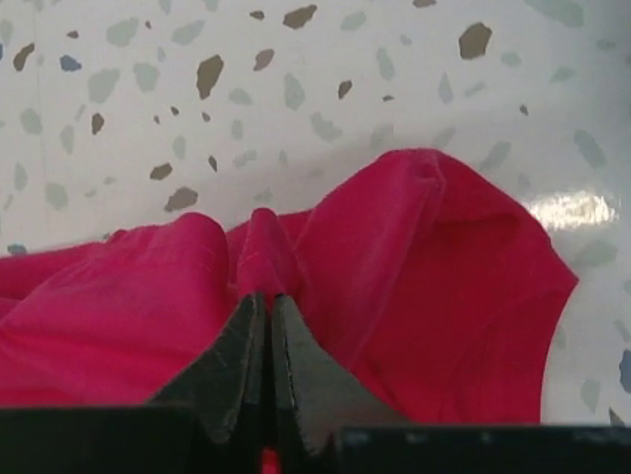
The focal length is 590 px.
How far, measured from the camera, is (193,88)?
323 millimetres

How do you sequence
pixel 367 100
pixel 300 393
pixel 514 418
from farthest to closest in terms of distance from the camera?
pixel 367 100
pixel 514 418
pixel 300 393

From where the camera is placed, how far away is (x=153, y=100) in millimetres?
328

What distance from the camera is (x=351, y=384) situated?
9.1cm

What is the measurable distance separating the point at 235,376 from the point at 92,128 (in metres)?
0.283

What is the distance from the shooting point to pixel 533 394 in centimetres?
27.0

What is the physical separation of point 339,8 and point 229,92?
7.3 cm

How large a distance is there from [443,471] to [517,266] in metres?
0.251

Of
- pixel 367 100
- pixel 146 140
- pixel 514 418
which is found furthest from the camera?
pixel 146 140

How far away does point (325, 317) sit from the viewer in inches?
7.43

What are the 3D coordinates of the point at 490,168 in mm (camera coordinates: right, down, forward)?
(84, -33, 288)

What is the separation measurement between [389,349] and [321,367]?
179 millimetres

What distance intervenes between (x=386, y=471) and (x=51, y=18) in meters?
0.384

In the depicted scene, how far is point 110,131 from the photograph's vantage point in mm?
332

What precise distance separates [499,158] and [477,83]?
0.038 m

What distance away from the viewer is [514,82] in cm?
28.8

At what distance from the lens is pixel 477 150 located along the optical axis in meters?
0.290

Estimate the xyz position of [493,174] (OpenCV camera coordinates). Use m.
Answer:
(0.085, -0.030, 0.287)

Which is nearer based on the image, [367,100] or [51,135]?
[367,100]

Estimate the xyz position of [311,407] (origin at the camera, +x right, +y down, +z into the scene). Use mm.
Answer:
(-1, 24, 81)

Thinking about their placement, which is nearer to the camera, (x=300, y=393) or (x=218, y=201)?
(x=300, y=393)

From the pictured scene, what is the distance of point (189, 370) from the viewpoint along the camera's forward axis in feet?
0.309

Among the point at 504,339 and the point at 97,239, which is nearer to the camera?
the point at 504,339
